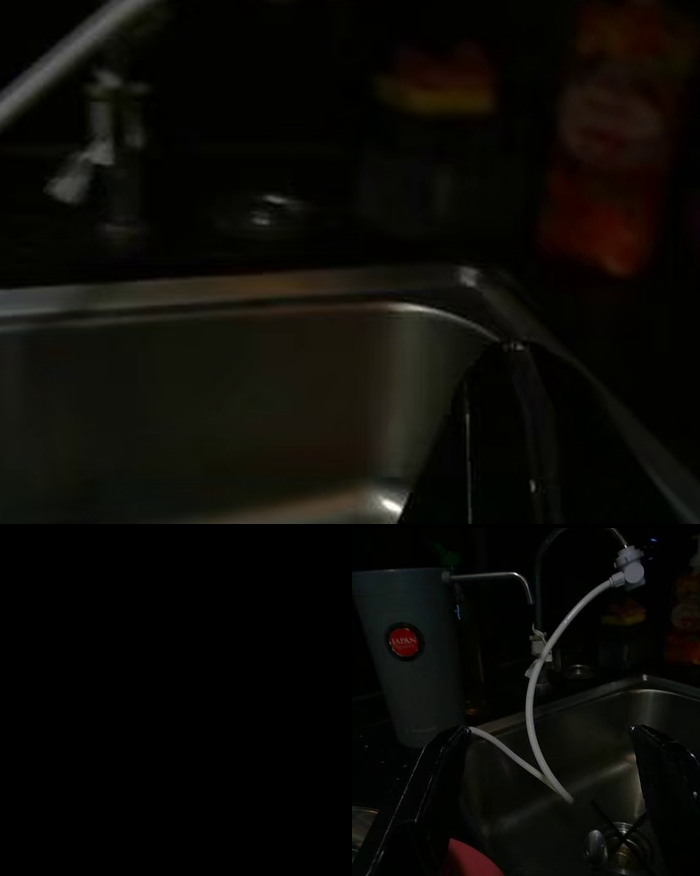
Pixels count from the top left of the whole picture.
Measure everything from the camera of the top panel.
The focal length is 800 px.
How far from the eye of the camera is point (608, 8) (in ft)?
1.801

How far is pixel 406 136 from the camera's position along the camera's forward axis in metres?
0.607

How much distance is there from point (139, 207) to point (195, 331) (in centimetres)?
10.1

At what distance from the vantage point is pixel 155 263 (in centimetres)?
57.9

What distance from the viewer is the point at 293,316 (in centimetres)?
58.3

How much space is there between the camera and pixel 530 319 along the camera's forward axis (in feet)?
1.817

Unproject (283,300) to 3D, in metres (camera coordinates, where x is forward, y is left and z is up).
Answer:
(0.587, 0.047, -0.027)

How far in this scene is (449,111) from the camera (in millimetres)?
603

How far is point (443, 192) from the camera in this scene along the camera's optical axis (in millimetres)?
630

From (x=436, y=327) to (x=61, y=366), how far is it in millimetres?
260

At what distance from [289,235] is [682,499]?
13.76 inches

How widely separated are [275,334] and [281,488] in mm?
131

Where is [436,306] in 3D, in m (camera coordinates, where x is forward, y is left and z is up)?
(0.603, -0.067, -0.033)

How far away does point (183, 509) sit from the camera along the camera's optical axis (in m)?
0.616

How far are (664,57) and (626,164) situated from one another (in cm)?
8.1

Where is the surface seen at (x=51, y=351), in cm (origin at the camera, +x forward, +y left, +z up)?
(54.9, 19.4, -5.8)

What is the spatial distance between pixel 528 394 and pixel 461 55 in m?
0.573

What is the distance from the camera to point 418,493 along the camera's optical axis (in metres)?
0.081
